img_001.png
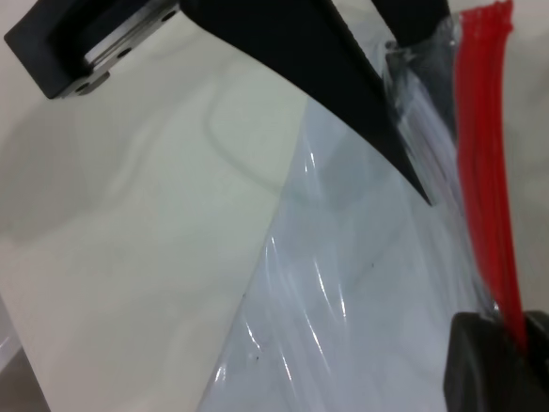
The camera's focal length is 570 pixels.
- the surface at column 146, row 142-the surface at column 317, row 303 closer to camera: surface at column 317, row 303
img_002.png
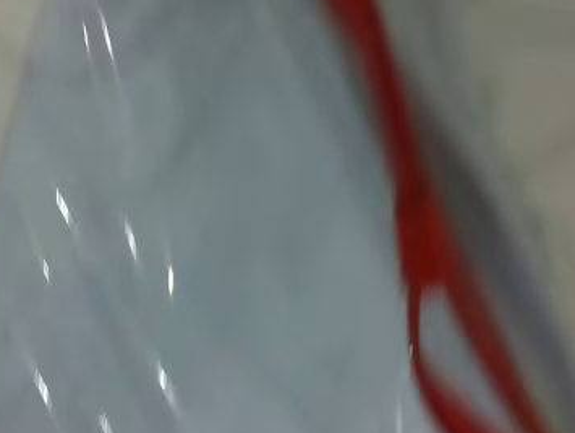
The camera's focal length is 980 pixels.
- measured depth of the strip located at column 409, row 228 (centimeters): 26
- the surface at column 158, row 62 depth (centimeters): 30
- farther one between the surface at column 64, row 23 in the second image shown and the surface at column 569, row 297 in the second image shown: surface at column 64, row 23 in the second image shown
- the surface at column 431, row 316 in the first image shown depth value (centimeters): 26
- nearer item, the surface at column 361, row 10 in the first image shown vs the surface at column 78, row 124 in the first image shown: surface at column 361, row 10 in the first image shown
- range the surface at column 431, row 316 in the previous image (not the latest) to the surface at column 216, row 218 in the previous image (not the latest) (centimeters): 14
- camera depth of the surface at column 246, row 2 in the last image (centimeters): 29
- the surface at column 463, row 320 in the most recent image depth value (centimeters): 25
